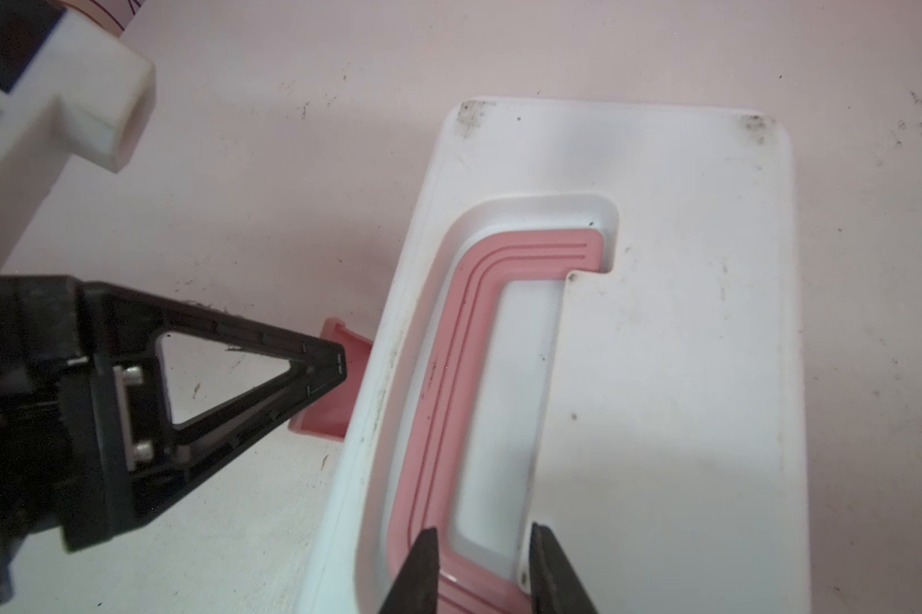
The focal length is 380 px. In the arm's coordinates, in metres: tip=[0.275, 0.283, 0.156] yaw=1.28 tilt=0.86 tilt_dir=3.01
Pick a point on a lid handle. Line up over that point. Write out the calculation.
Lid handle: at (468, 347)
Going straight down, the gripper lands at: (491, 535)
Offset right in the image ≈ -0.008 m
Offset up in the image ≈ 0.060 m
Image right, in the arm's axes = (cos(yaw), sin(yaw)) = (cos(1.28), sin(1.28)) = (0.287, 0.958)
Image up, in the arm's axes = (-sin(yaw), cos(yaw)) = (-0.958, 0.287)
Move = offset right × image right + offset up × image up = -0.008 × (0.287, 0.958) + 0.060 × (-0.958, 0.287) = (-0.060, 0.010) m
New position = tip + move = (0.275, 0.283) + (-0.060, 0.010) = (0.215, 0.293) m
Distance to move = √((-0.060)² + 0.010²) = 0.061 m
Lined up before the move (within 0.02 m)? 0.061 ≥ 0.02, so no
